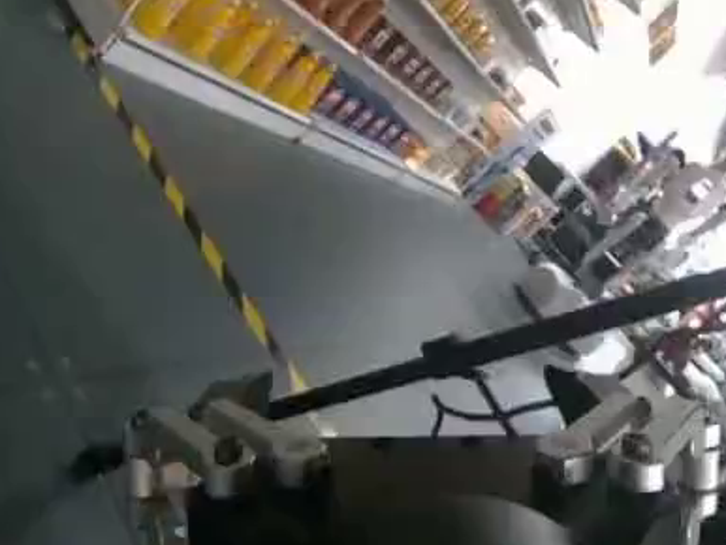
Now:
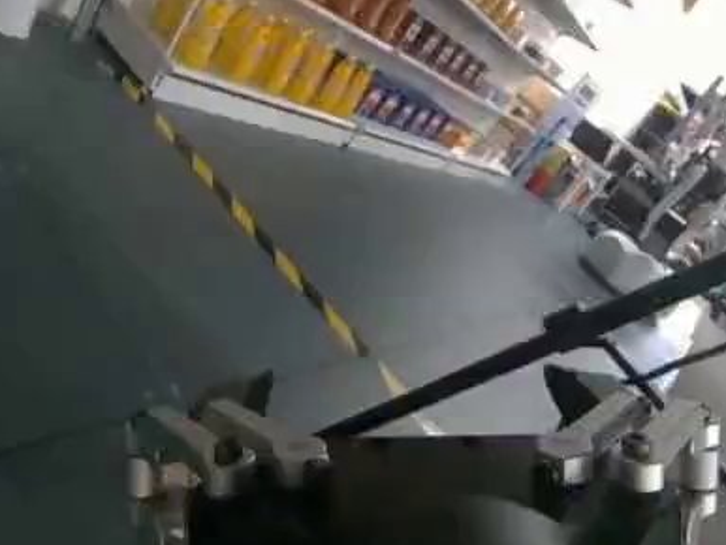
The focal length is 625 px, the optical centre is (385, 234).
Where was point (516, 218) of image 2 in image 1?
[459, 238]
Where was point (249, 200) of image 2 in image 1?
[184, 181]
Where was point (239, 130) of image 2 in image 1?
[189, 108]
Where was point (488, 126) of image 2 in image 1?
[445, 143]
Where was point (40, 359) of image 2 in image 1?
out of view
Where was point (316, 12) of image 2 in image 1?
[284, 2]
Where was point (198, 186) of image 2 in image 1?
[133, 160]
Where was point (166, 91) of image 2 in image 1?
[117, 56]
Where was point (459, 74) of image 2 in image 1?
[422, 88]
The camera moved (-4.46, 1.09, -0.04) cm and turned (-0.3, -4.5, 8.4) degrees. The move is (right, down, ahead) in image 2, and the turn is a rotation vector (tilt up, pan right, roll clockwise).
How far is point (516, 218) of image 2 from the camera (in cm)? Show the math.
Match in image 1: (459, 238)
Lens distortion: small
Without the rotation = (459, 238) rotated by (0.3, 4.5, -8.4) degrees = (509, 220)
Disparity in x = 509 - 516 = -7 px, too small to triangulate
Estimated depth ≈ 372.0 cm
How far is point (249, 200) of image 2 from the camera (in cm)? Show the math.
Match in image 1: (184, 181)
Lens distortion: small
Without the rotation = (184, 181) rotated by (0.3, 4.5, -8.4) degrees = (231, 205)
Disparity in x = 231 - 249 = -18 px
Pixels from centre = 231 - 385 = -154 px
Depth = (focal length * move right - pixels from centre * move ahead) / disparity = (625 * (-4.46) - (-154) * (-0.04)) / (-18) = (-2787.5 - 6.16) / (-18) = -2793.66 / (-18) = 155.2 cm
